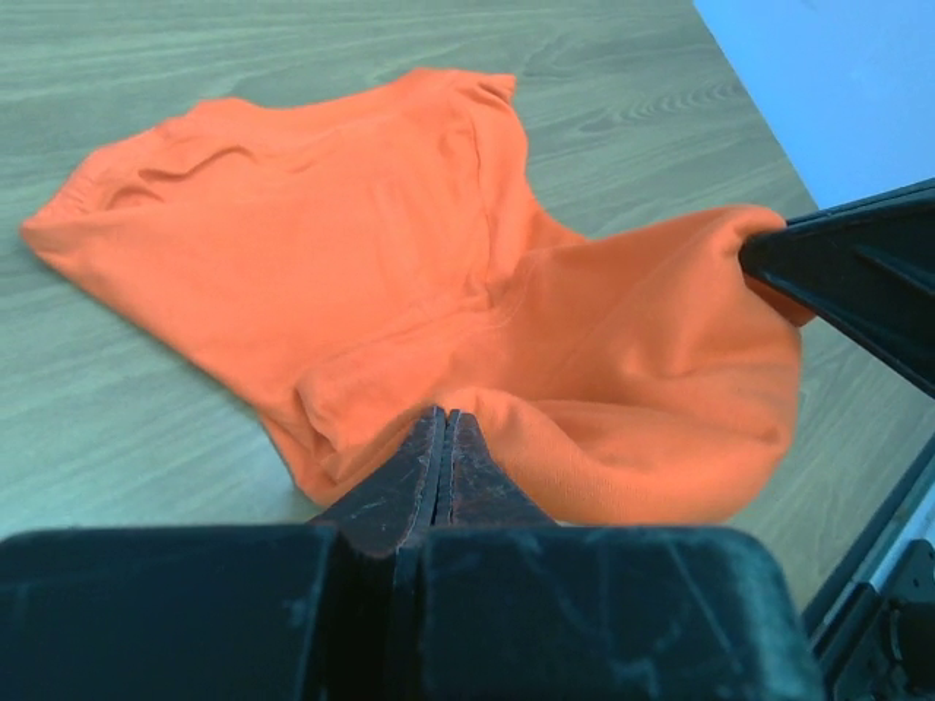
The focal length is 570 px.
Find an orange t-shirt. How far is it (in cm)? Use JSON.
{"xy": [355, 259], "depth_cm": 33.3}
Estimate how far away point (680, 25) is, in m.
0.601
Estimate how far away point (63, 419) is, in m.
0.244
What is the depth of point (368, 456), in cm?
27.6
